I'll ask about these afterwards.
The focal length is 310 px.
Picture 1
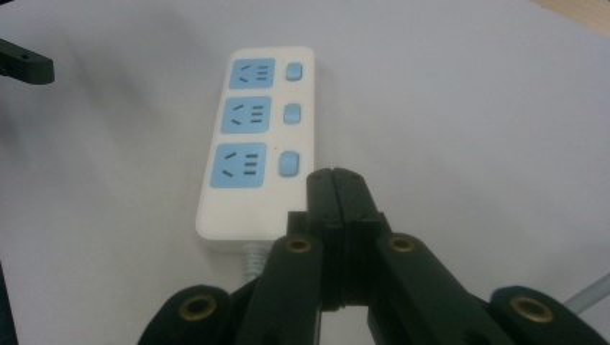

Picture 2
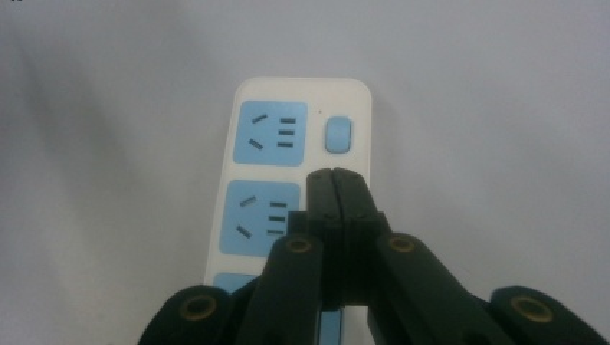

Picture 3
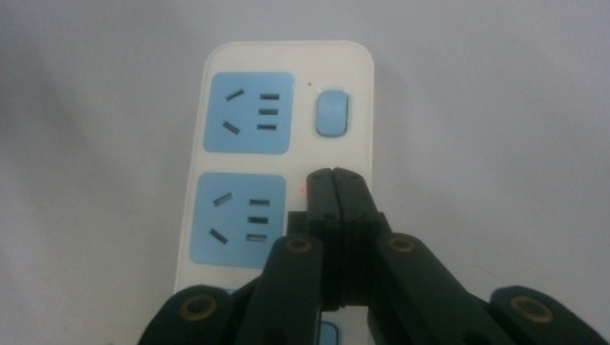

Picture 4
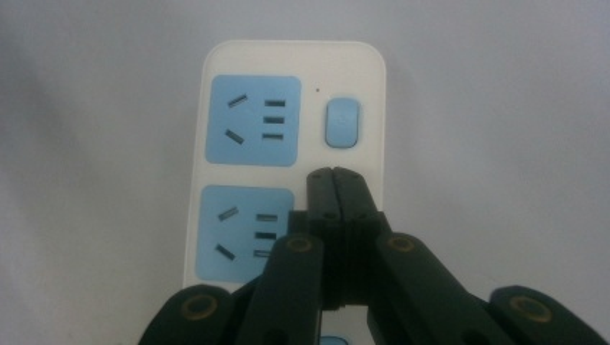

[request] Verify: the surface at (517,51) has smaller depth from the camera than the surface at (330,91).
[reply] No
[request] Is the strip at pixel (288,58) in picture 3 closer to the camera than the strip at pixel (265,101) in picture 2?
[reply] Yes
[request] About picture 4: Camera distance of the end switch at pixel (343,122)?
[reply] Approximately 111 mm
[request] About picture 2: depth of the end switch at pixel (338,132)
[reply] Approximately 148 mm
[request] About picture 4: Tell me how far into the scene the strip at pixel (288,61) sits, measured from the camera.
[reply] Approximately 117 mm
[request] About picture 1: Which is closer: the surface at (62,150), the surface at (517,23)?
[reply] The surface at (62,150)
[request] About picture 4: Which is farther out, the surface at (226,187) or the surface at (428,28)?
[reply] The surface at (428,28)
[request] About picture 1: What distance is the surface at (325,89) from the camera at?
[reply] Approximately 270 mm
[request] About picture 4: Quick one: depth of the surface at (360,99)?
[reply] Approximately 113 mm
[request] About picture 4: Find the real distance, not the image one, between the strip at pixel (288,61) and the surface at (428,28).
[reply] Approximately 72 mm
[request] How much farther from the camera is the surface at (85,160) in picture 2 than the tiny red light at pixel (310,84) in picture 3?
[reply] 68 mm
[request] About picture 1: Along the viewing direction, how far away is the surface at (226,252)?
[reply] Approximately 198 mm
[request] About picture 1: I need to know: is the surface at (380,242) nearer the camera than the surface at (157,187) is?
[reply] Yes
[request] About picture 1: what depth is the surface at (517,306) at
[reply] Approximately 55 mm
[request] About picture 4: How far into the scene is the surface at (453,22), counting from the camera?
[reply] Approximately 142 mm
